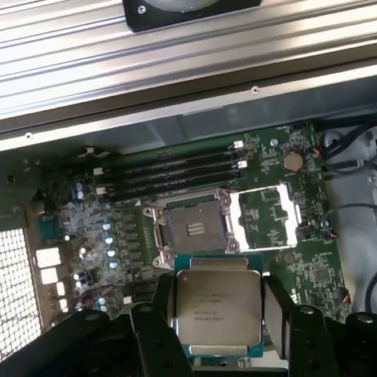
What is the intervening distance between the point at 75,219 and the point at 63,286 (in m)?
0.070

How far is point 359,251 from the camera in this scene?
13.13 inches

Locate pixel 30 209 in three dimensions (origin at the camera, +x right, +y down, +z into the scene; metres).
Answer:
(-0.159, 0.021, 0.315)

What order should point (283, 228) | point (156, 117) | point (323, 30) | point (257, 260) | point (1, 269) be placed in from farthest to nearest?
point (323, 30) → point (283, 228) → point (1, 269) → point (156, 117) → point (257, 260)

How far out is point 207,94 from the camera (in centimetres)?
18.3

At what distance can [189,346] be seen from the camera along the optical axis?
6.12 inches

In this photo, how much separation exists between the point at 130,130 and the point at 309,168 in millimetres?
190

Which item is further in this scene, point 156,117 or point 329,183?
point 329,183

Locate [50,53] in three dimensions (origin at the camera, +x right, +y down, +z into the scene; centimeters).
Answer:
(-16.2, -16.0, 36.7)

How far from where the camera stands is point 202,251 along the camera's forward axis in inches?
12.82

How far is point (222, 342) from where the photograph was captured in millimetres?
154

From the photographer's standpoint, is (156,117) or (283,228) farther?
(283,228)

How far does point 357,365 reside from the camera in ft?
0.322

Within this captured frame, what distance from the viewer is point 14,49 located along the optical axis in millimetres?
370

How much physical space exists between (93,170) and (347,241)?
0.283m

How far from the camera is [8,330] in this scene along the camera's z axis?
25.8 centimetres

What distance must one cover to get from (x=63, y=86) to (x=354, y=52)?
0.310m
